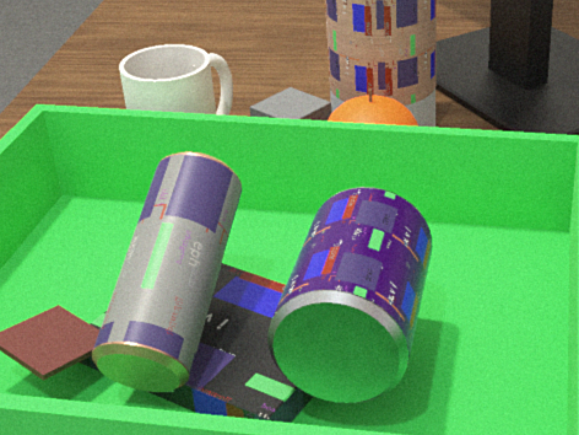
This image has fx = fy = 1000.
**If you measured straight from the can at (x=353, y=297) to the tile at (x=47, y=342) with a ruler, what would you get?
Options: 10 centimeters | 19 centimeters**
19 centimeters

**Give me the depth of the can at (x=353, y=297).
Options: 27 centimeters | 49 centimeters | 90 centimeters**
49 centimeters

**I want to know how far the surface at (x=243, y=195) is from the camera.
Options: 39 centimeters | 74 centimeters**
74 centimeters

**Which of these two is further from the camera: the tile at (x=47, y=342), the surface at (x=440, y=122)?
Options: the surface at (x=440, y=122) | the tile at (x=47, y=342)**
the surface at (x=440, y=122)

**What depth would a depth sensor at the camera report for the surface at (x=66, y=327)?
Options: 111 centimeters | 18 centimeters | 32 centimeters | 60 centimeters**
60 centimeters

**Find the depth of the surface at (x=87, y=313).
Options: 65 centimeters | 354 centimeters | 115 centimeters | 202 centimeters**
65 centimeters

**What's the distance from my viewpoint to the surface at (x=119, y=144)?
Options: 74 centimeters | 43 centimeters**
74 centimeters

